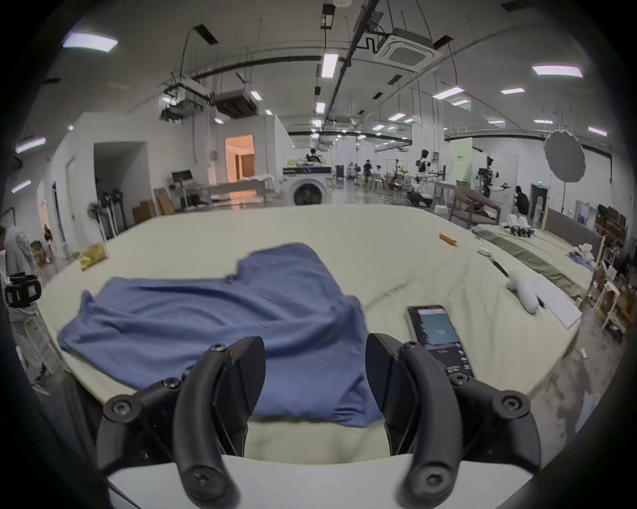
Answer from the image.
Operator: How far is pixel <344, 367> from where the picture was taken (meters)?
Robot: 0.20 m.
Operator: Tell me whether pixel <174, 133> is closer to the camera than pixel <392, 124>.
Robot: Yes.
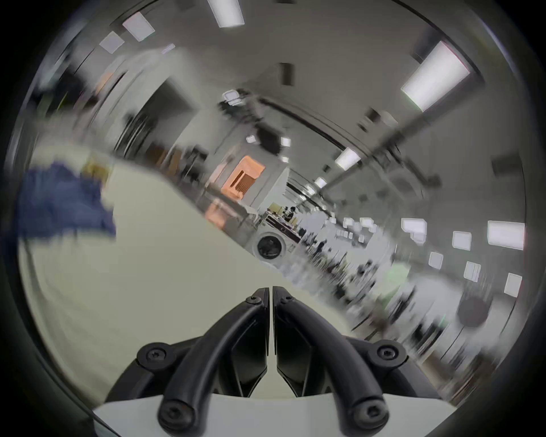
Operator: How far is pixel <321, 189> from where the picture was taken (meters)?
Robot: 9.18 m.
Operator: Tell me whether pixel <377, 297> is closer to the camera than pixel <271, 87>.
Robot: Yes.
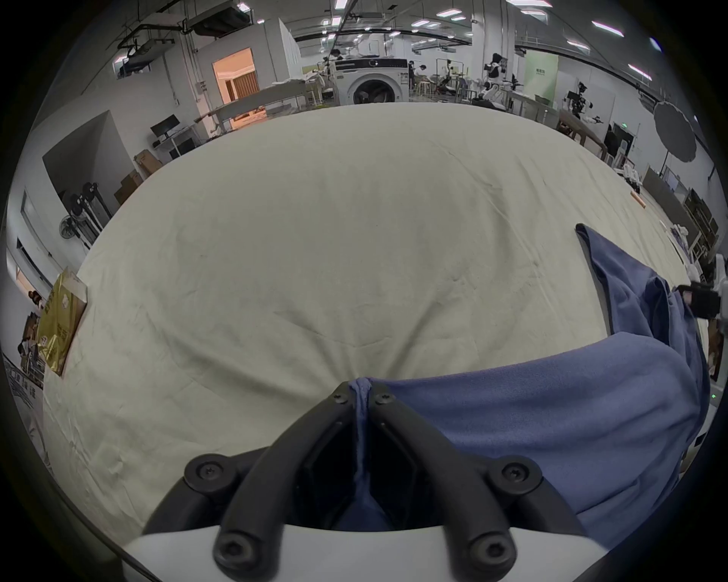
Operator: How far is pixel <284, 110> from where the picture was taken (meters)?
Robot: 4.23 m.
